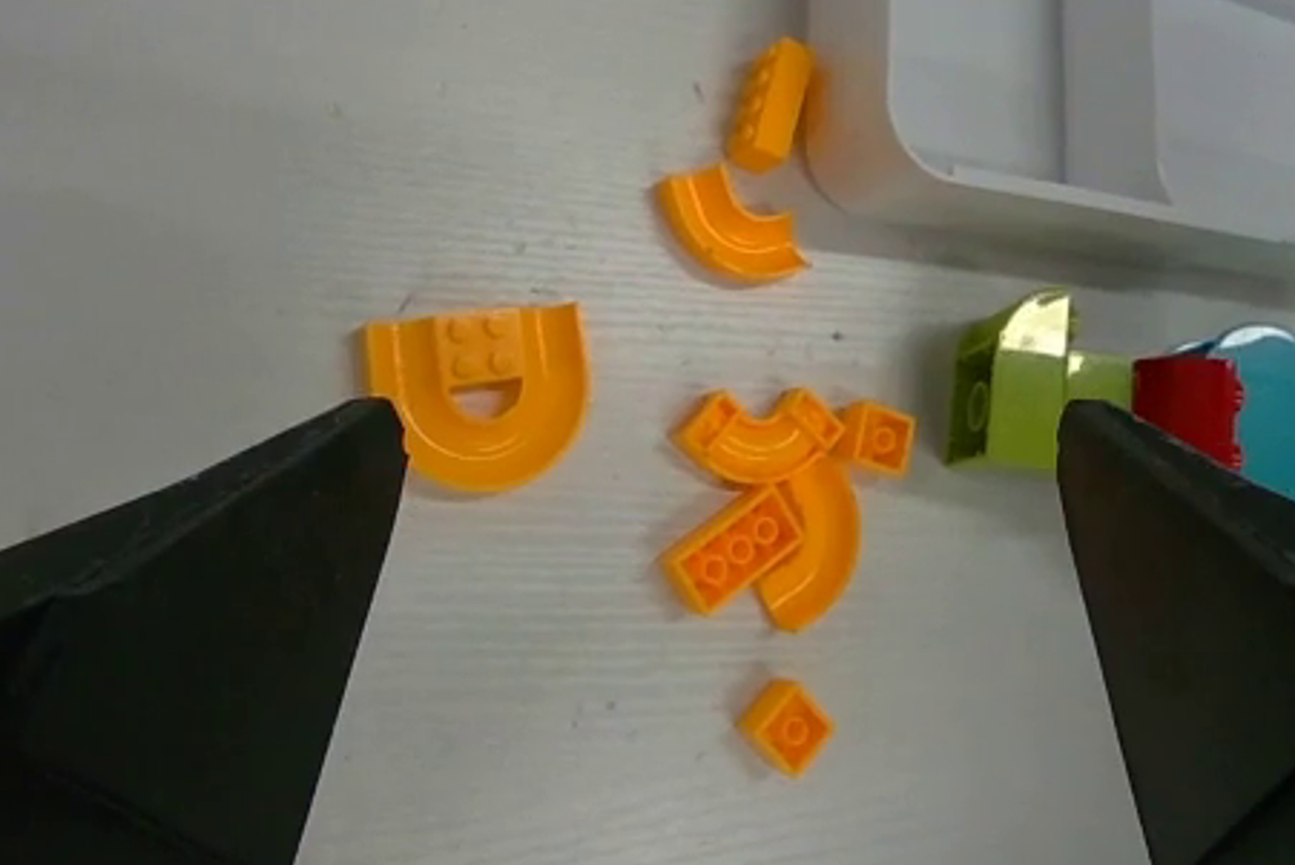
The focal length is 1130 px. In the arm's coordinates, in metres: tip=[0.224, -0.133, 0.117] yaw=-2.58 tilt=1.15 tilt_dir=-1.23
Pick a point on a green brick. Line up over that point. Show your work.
Green brick: at (1020, 386)
Spot straight below the gripper: (535, 470)
Error right in the picture ~ 0.117 m
Error up in the picture ~ 0.022 m
Picture right, in the arm's axes = (cos(yaw), sin(yaw)) = (cos(-2.58), sin(-2.58)) = (-0.846, -0.533)
Picture up, in the arm's axes = (-sin(yaw), cos(yaw)) = (0.533, -0.846)
Move = error right * picture right + error up * picture up = 0.117 * (-0.846, -0.533) + 0.022 * (0.533, -0.846) = (-0.087, -0.081) m
Target = tip + move = (0.224, -0.133) + (-0.087, -0.081) = (0.137, -0.214) m
Distance to move = sqrt((-0.087)**2 + (-0.081)**2) = 0.119 m
Lined up to begin with (within 0.02 m)? 0.119 >= 0.02, so no
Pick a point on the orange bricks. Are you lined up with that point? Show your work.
Orange bricks: at (776, 530)
Spot straight below the gripper: (535, 470)
Error right in the picture ~ 0.059 m
Error up in the picture ~ -0.013 m
Picture right, in the arm's axes = (cos(yaw), sin(yaw)) = (cos(-2.58), sin(-2.58)) = (-0.846, -0.533)
Picture up, in the arm's axes = (-sin(yaw), cos(yaw)) = (0.533, -0.846)
Move = error right * picture right + error up * picture up = 0.059 * (-0.846, -0.533) + (-0.013) * (0.533, -0.846) = (-0.057, -0.020) m
Target = tip + move = (0.224, -0.133) + (-0.057, -0.020) = (0.167, -0.153) m
Distance to move = sqrt((-0.057)**2 + (-0.020)**2) = 0.060 m
Lined up (within 0.02 m)? 0.060 >= 0.02, so no
